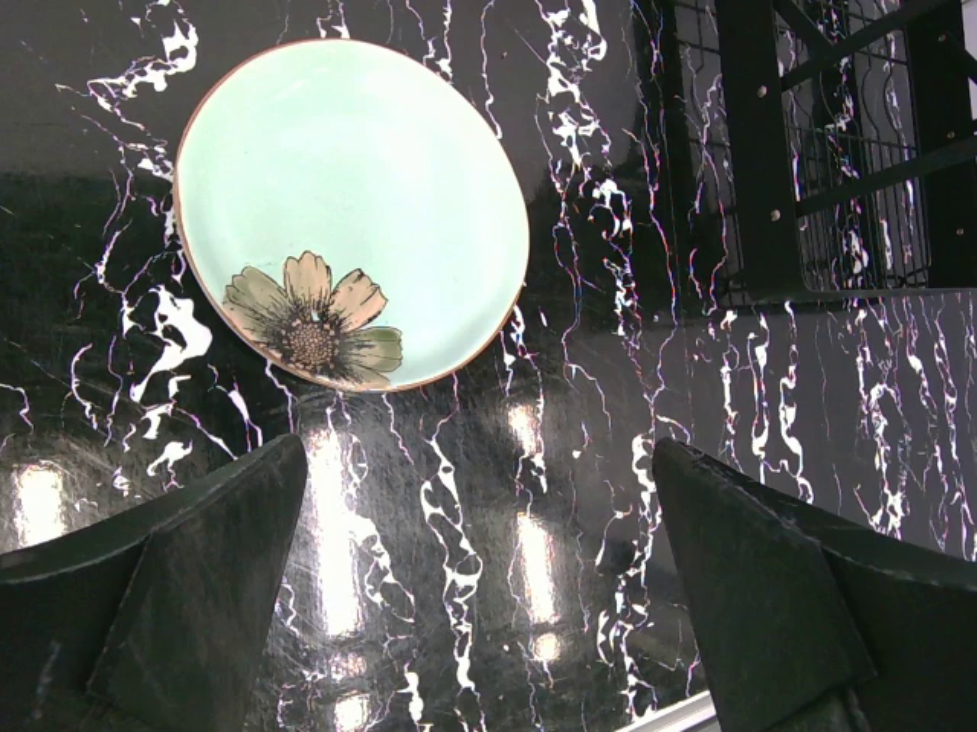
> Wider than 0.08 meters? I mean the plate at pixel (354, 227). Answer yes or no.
yes
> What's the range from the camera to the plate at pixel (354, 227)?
13.4 inches
